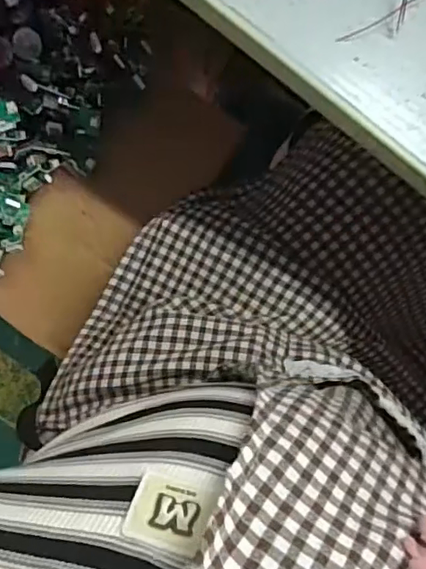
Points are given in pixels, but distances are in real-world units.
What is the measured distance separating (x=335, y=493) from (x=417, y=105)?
0.200 m

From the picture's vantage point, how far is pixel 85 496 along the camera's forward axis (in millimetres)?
186

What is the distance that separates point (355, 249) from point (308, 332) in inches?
2.74

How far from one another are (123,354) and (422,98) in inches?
9.26

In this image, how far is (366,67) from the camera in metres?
0.308

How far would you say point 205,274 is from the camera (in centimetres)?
45.2

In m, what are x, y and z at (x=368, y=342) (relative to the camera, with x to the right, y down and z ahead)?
(0.122, 0.048, 0.456)

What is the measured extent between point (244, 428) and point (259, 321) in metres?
0.215

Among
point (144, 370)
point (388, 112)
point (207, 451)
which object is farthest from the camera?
point (144, 370)

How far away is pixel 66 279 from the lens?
507 mm

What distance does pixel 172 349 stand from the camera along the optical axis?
1.295 feet

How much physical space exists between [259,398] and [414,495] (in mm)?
80

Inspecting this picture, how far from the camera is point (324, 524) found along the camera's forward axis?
0.631 feet

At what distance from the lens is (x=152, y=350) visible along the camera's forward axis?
0.396 meters

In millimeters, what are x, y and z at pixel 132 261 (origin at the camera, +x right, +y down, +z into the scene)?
(-66, -17, 463)

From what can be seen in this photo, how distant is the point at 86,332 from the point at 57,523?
0.907 feet

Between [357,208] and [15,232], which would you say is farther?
[15,232]

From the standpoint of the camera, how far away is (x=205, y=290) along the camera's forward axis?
453mm

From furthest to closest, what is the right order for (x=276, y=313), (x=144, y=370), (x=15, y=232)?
(x=15, y=232) → (x=276, y=313) → (x=144, y=370)

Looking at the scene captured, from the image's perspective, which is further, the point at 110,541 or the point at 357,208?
the point at 357,208

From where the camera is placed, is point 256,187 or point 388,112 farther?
point 256,187

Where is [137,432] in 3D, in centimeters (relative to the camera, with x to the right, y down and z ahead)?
(-3.0, 6.0, 21.9)

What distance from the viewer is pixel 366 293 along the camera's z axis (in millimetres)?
449
